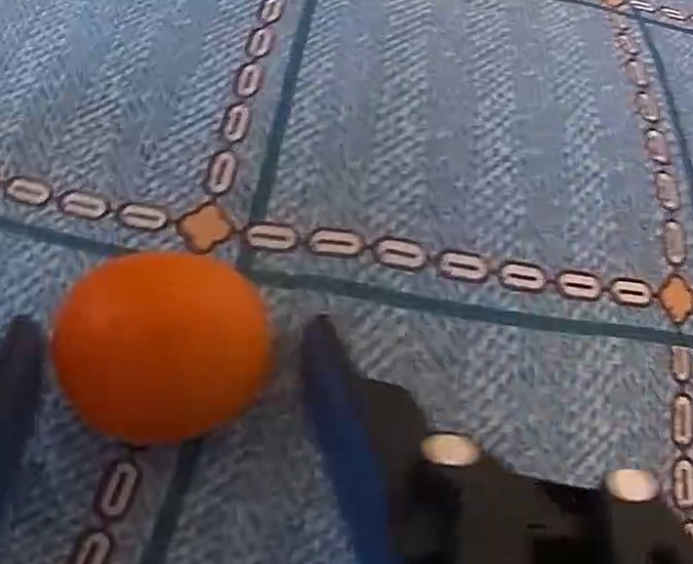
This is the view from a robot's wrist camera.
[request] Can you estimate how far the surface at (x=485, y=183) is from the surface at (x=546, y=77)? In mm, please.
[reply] About 51 mm apart.
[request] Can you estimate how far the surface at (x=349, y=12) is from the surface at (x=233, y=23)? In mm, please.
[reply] About 37 mm apart.
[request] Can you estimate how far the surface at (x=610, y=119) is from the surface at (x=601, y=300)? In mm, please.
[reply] About 62 mm apart.
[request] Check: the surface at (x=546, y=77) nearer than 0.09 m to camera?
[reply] No.
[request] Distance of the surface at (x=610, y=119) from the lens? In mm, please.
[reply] The camera is 179 mm from the surface at (x=610, y=119).
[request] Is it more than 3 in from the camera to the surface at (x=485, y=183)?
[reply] Yes.
